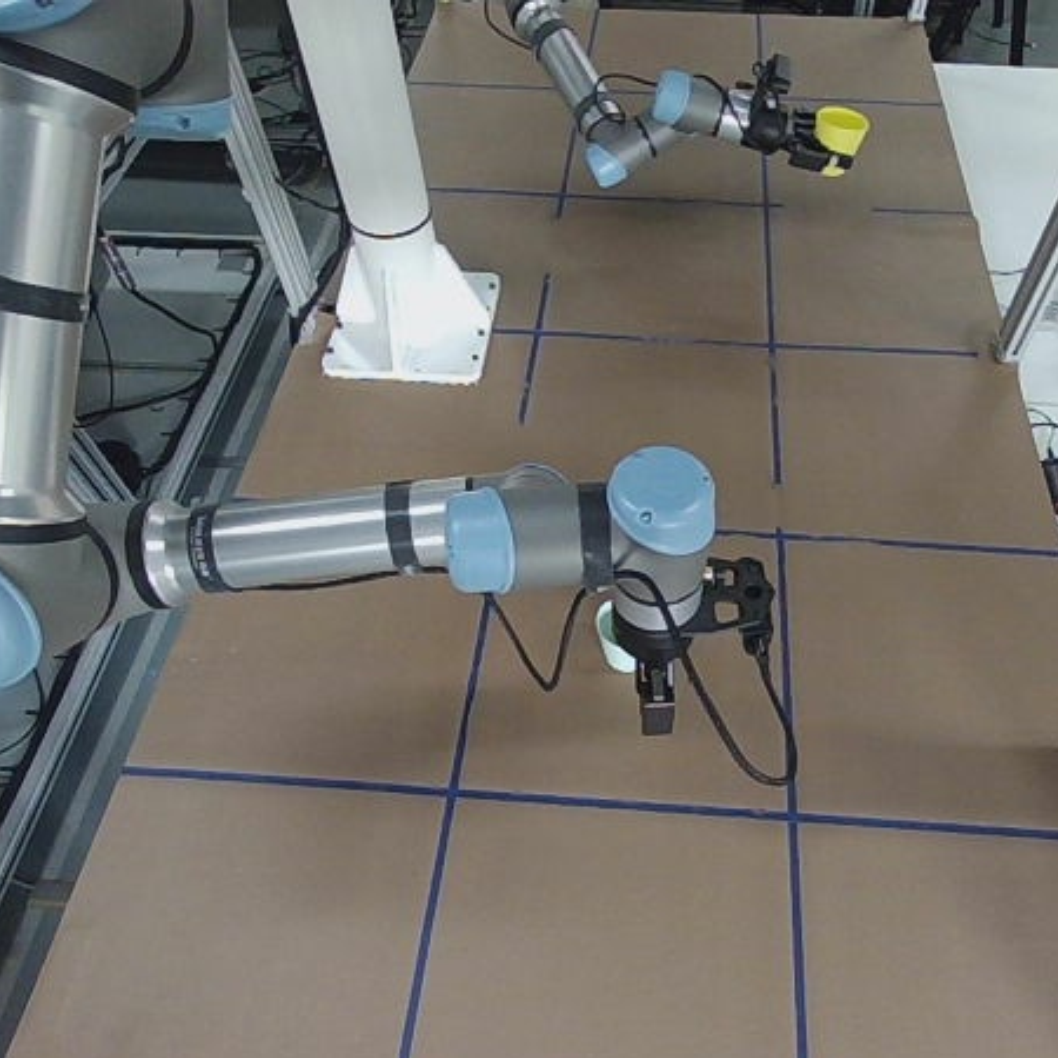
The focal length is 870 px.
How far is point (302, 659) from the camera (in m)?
1.124
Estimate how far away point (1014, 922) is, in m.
0.939
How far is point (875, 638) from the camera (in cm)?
114.6
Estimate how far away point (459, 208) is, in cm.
169.4
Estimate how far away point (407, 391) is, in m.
1.400
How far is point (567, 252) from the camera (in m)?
1.612
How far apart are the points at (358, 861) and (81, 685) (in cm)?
127.3
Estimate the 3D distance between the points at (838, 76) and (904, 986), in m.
1.901
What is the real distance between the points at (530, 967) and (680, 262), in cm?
120.2
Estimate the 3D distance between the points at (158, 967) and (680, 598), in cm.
71.2
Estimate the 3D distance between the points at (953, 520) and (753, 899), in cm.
62.3
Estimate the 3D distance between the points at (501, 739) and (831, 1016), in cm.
46.9
